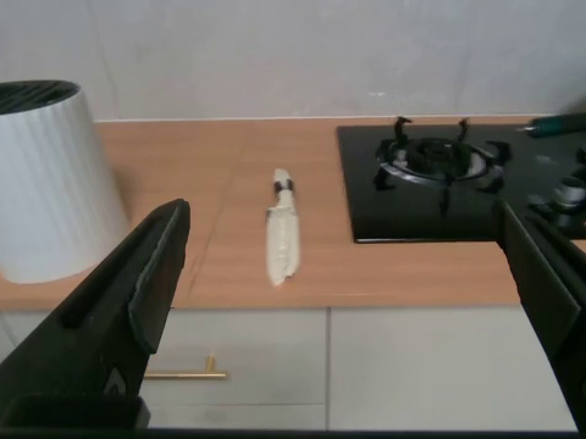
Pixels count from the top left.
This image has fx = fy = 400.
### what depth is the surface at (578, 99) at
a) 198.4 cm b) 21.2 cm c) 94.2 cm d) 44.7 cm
c) 94.2 cm

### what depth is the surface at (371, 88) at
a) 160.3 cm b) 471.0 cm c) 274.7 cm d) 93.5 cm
d) 93.5 cm

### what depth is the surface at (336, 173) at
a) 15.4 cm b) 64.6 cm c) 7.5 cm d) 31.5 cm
b) 64.6 cm

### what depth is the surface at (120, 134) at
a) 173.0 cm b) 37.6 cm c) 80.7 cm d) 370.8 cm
c) 80.7 cm

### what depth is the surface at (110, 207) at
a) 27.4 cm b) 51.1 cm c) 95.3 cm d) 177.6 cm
b) 51.1 cm

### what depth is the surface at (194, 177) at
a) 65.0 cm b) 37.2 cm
a) 65.0 cm

